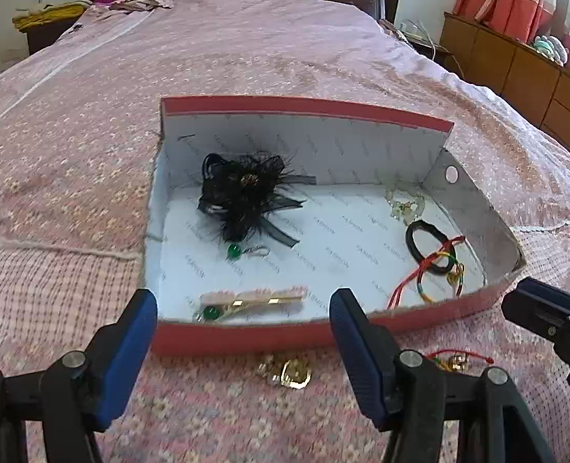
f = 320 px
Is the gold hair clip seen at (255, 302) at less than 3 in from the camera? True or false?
false
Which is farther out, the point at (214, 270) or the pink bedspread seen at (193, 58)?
Farther: the pink bedspread seen at (193, 58)
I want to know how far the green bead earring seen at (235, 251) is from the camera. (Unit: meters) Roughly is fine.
0.22 m, roughly.
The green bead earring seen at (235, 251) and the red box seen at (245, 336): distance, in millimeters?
It comes to 82 mm.
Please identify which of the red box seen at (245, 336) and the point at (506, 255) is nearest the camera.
The red box seen at (245, 336), it seems.
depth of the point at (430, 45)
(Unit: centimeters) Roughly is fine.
It's roughly 168 cm from the lens.
